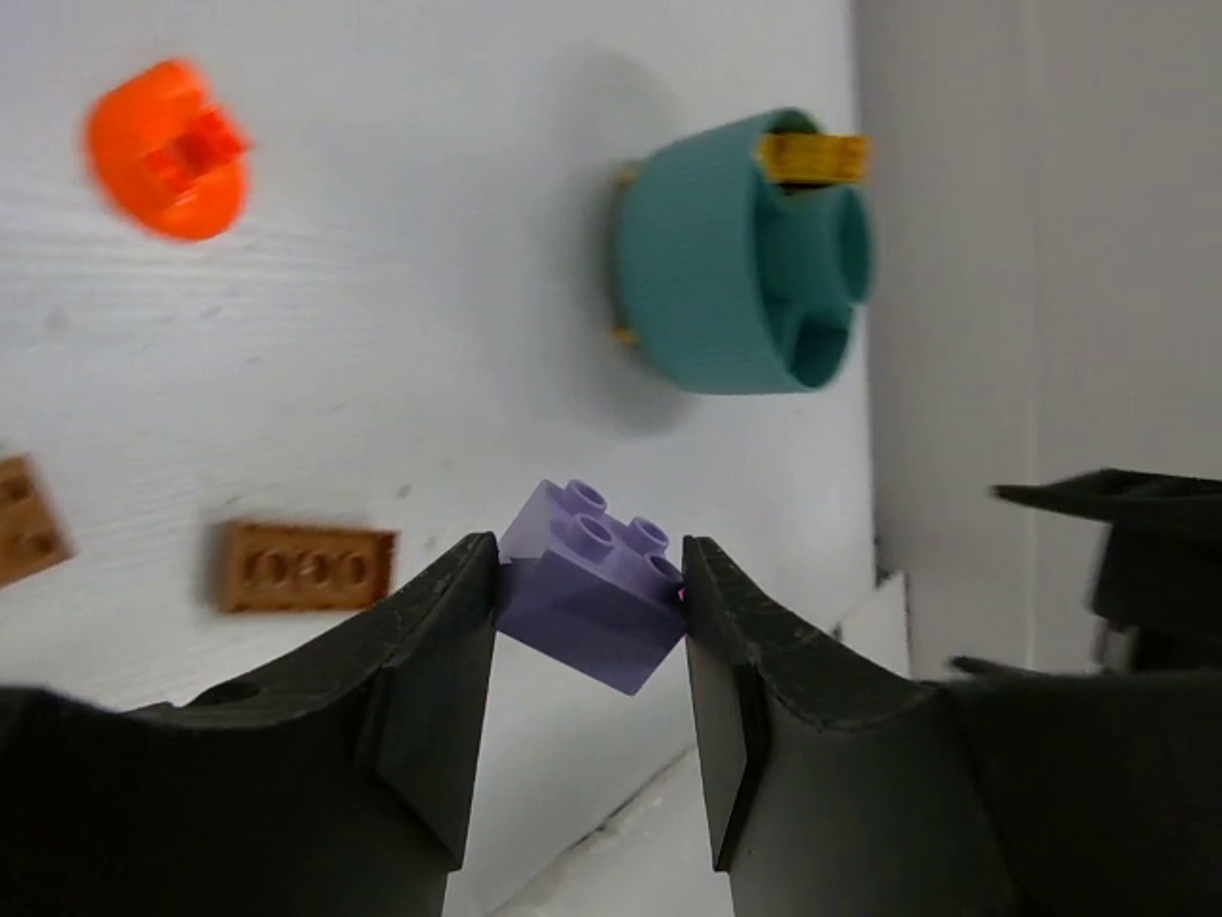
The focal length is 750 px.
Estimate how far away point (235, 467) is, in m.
0.25
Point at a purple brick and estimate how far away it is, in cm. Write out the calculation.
Pixel: (592, 606)
Endpoints: (500, 537), (685, 629)
Span in pixels = √((685 - 500)² + (629 - 537)²) = 207 px
Real span ≈ 4.1 cm
Depth = focal length × real span / span in pixels = 750 × 4.1 / 207 = 14.9 cm
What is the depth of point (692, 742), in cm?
49.5
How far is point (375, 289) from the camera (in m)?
0.30
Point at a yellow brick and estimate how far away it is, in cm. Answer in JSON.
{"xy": [812, 157], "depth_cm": 39.5}
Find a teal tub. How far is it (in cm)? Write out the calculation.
Pixel: (736, 256)
Endpoints: (741, 121), (741, 394)
Span in pixels = 394 - 121 = 273 px
Real span ≈ 13.6 cm
Depth = focal length × real span / span in pixels = 750 × 13.6 / 273 = 37.4 cm
